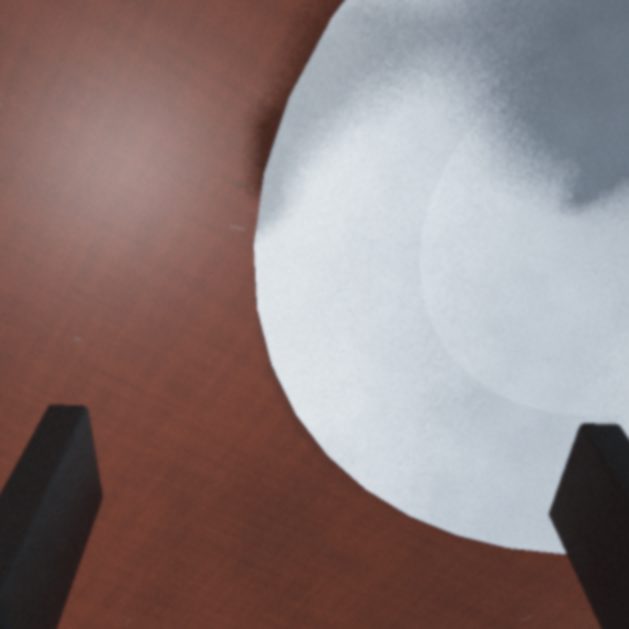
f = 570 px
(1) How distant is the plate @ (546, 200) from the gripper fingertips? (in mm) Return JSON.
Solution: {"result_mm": 110}
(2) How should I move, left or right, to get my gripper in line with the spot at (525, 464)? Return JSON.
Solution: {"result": "right"}
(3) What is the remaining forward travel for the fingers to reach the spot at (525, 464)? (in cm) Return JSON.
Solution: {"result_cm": 7.7}
